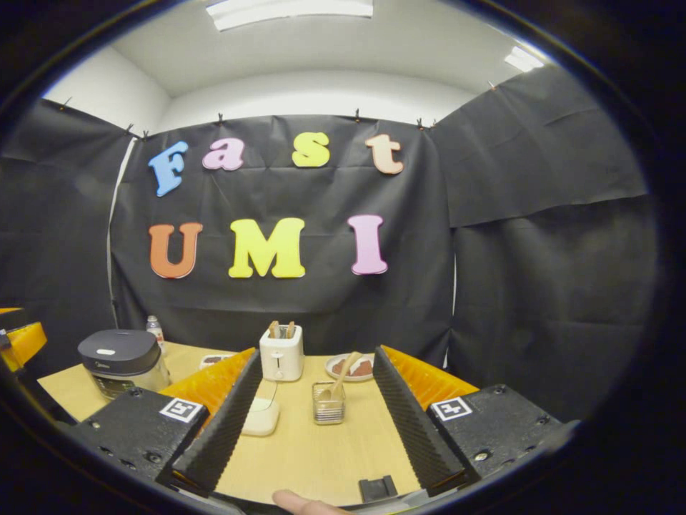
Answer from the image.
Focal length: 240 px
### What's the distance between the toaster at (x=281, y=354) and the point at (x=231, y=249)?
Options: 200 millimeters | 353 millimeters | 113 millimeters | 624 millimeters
624 millimeters

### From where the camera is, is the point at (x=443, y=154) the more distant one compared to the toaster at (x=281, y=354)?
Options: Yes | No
Yes

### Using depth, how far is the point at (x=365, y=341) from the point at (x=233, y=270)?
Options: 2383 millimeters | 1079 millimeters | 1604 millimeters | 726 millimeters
726 millimeters

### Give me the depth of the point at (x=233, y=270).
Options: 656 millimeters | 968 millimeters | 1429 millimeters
968 millimeters

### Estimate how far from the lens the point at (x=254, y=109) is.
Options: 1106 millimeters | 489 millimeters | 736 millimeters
1106 millimeters

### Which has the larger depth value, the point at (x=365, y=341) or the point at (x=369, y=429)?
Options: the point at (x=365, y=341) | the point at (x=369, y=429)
the point at (x=365, y=341)

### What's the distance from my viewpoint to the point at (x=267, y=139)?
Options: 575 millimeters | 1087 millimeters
1087 millimeters

